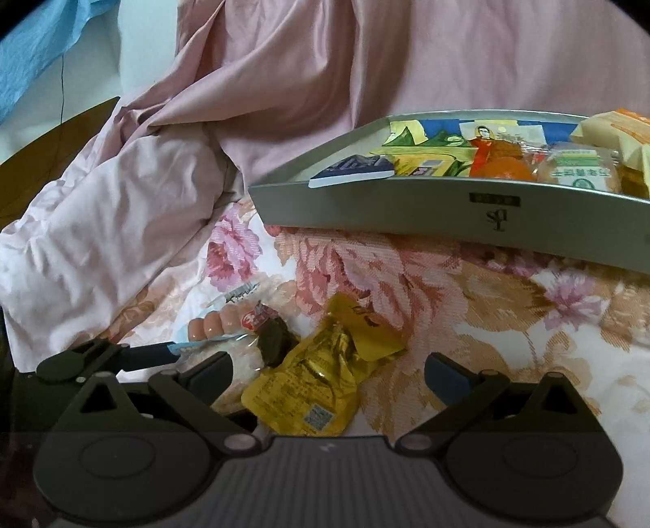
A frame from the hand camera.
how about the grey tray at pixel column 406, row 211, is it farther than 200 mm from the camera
no
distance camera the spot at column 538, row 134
approx. 19.0 cm
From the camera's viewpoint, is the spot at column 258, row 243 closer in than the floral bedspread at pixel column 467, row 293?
no
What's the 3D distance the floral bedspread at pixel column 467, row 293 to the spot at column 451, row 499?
approx. 14.3 cm
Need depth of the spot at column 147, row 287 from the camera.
approx. 31.5 cm
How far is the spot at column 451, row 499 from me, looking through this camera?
approx. 3.8 cm
